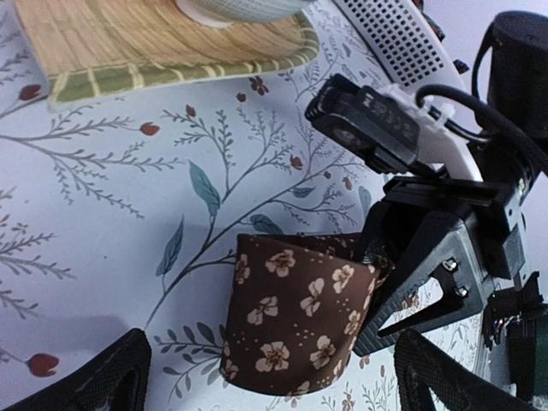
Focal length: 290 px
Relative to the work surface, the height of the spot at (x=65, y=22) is 0.025 metres.
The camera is 0.117 metres above the work surface.
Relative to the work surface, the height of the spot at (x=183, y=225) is 0.000 metres.
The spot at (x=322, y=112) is 0.056 metres above the work surface.
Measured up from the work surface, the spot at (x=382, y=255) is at 0.032 metres.
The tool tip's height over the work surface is 0.034 metres.
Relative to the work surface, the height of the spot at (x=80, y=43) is 0.027 metres.
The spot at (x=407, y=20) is 0.085 metres above the work surface.
